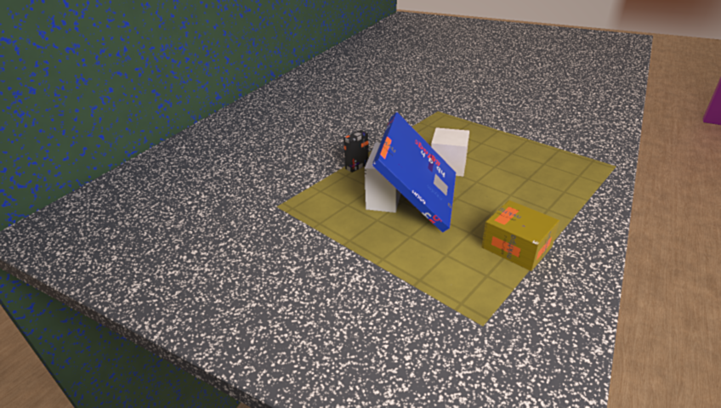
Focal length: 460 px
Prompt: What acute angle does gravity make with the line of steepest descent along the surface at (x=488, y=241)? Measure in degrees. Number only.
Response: 0

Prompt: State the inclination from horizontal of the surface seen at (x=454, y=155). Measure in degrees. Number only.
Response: 90

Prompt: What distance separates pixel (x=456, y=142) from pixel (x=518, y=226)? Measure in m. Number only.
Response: 0.21

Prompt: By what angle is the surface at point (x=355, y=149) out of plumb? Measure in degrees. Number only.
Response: 0

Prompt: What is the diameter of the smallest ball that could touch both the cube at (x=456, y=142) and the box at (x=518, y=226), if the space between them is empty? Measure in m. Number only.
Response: 0.13

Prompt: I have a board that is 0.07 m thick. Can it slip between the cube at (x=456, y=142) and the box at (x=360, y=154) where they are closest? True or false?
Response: true

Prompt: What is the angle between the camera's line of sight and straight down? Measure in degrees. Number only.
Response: 54

